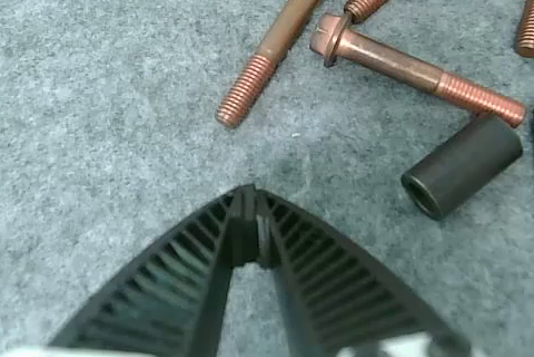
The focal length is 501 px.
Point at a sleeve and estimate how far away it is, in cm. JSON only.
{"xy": [461, 166], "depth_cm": 15.0}
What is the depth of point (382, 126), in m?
0.173
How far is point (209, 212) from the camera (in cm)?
11.7
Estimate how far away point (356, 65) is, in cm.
18.2
